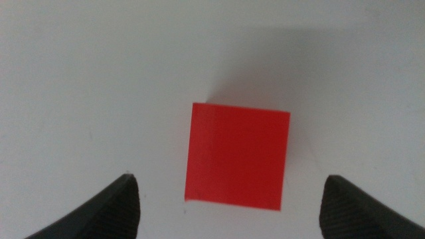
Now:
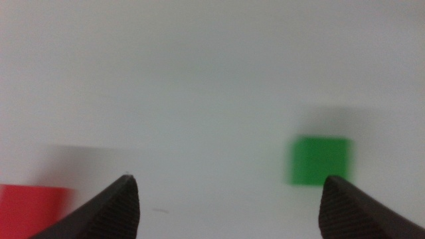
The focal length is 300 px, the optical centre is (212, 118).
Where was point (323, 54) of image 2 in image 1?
out of view
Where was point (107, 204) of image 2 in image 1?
on the gripper
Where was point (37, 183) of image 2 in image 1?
out of view
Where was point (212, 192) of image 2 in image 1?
out of view
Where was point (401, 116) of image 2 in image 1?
out of view
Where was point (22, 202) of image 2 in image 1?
out of view
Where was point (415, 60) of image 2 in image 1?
out of view
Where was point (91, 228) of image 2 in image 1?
on the gripper
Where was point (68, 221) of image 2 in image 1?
on the gripper
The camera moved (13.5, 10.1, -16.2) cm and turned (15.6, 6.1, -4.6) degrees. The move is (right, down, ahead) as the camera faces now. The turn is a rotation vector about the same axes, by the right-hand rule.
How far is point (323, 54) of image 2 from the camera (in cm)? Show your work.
Same point in image 1: out of view, so can't triangulate
Estimated depth ≈ 36.3 cm
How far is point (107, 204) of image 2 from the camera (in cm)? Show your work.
Same point in image 1: it moves with the camera, so can't triangulate
Estimated depth ≈ 9.0 cm
